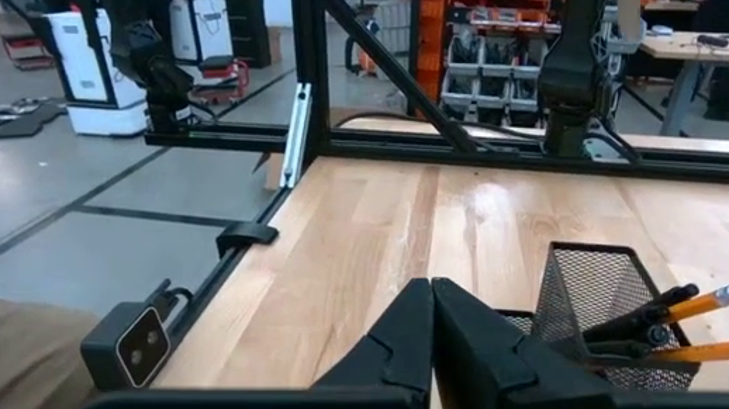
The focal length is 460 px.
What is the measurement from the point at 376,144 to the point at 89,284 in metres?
1.481

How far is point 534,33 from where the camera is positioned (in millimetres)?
1943

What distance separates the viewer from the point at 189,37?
11.626ft

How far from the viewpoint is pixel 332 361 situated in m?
0.337

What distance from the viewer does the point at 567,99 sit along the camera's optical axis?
0.584m

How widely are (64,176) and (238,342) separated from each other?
2.610m

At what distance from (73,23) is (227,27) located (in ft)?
4.201

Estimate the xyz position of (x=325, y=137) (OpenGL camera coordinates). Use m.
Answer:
(-0.056, 0.098, -0.674)

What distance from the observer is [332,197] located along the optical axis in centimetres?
56.6

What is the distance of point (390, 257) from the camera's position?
0.453m

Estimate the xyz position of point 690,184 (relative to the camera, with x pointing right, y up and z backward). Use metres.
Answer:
(0.433, 0.026, -0.585)

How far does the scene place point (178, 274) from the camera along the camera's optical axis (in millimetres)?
1723

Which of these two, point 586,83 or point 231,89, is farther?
point 231,89

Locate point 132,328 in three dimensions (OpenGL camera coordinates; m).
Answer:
(-0.152, -0.082, -0.302)

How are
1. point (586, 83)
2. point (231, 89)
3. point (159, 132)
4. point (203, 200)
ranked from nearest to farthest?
point (586, 83), point (159, 132), point (203, 200), point (231, 89)

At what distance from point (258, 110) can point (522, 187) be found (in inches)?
118.99

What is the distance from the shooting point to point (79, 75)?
2.768 meters

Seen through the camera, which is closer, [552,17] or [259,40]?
[552,17]

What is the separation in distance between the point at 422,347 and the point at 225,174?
2534mm

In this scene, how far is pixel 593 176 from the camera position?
60.9 centimetres

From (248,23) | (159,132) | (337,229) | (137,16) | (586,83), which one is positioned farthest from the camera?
(248,23)

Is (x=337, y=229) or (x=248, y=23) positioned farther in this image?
(x=248, y=23)

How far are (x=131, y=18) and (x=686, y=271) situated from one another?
0.723 m
